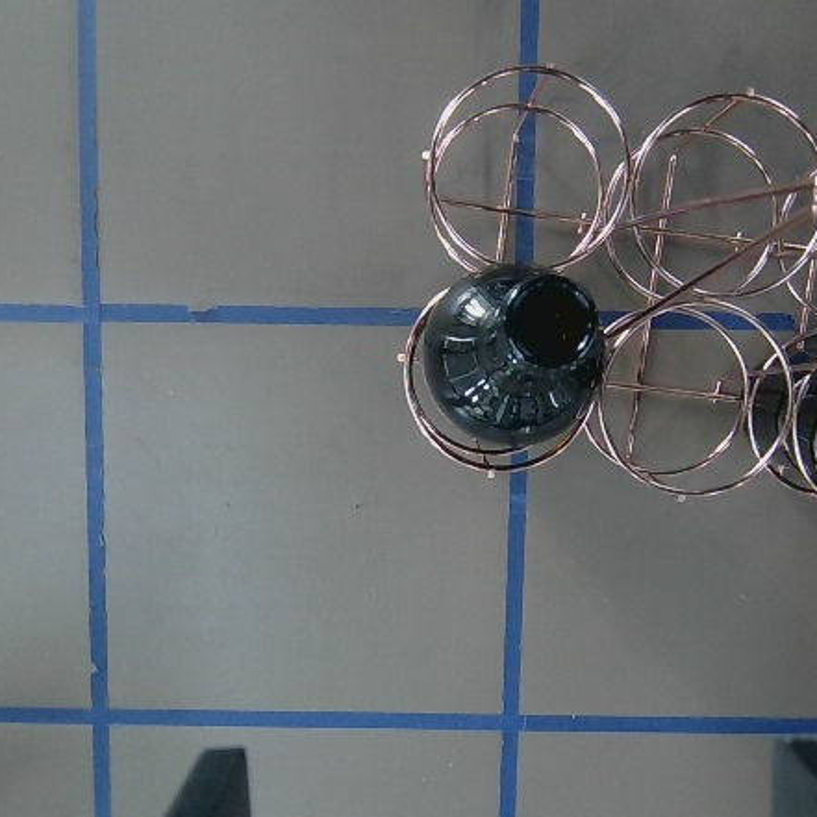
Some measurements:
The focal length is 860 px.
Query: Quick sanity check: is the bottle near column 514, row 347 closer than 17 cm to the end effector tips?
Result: yep
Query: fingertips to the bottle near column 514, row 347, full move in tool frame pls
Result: 0.8 cm to the right; 7.8 cm up; 8.2 cm forward
